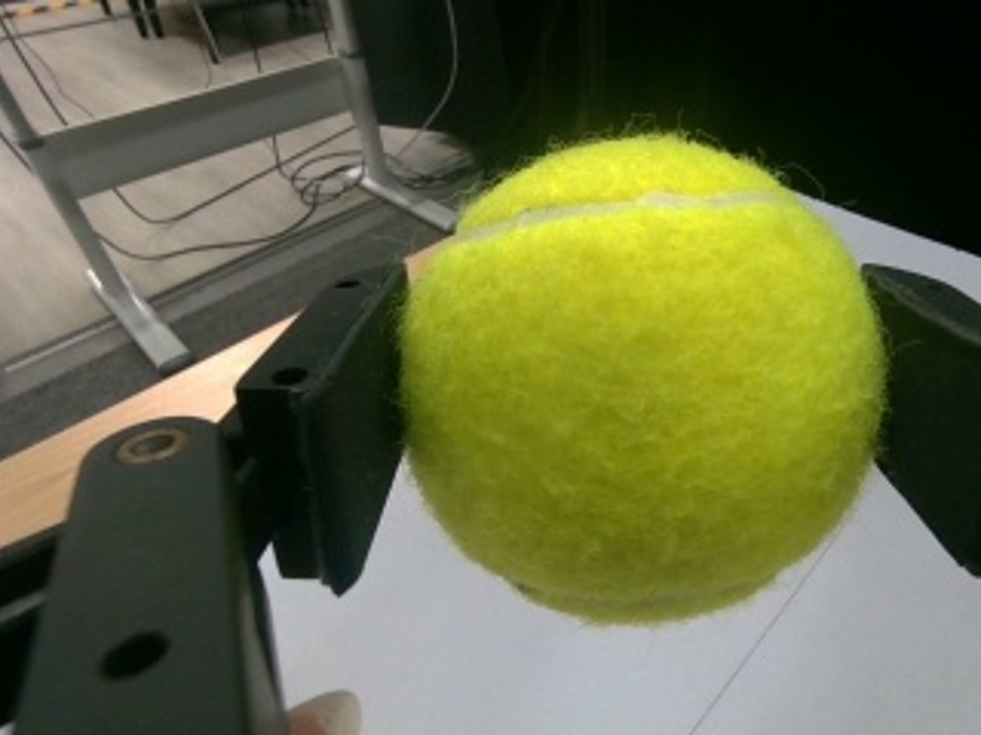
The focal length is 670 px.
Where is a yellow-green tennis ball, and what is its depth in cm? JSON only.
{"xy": [639, 341], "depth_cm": 7.8}
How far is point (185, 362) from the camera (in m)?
1.448
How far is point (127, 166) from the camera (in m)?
1.521
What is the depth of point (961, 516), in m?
0.086
